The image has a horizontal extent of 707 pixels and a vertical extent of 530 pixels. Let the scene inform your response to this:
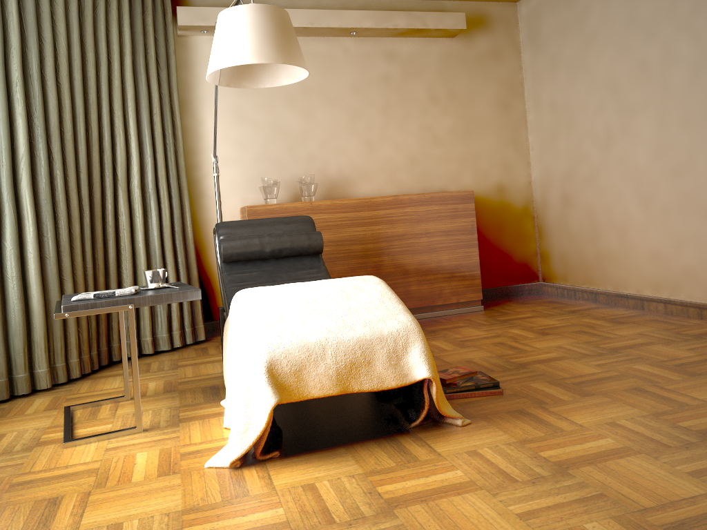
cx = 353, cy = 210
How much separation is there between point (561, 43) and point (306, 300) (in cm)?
338

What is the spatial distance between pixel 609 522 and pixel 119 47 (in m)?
3.54

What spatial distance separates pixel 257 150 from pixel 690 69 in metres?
2.86

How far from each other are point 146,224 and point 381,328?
229 cm

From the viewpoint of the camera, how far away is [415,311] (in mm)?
4379

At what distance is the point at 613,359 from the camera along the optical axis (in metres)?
2.86

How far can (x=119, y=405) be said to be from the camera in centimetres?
275

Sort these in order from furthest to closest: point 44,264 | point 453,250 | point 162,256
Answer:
point 453,250, point 162,256, point 44,264

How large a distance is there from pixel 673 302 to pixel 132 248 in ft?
11.1

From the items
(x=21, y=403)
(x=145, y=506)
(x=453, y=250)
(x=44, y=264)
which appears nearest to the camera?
(x=145, y=506)

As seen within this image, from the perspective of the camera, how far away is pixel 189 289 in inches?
98.4

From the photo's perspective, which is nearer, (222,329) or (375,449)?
(375,449)

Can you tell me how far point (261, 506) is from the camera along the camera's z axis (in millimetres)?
1643

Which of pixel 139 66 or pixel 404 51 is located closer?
pixel 139 66

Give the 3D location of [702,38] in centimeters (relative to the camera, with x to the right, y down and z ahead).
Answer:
(197, -97, 345)

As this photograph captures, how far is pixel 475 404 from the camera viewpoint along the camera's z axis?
7.73 feet

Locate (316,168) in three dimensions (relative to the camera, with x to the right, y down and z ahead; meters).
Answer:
(-0.28, -0.32, 4.63)

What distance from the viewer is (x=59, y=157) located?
330 centimetres

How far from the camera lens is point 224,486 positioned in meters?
1.79

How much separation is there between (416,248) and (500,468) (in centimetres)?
265

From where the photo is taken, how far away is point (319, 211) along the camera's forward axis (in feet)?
13.7

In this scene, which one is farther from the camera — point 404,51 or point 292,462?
point 404,51

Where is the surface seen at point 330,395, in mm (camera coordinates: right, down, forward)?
(-75, 599, 1974)
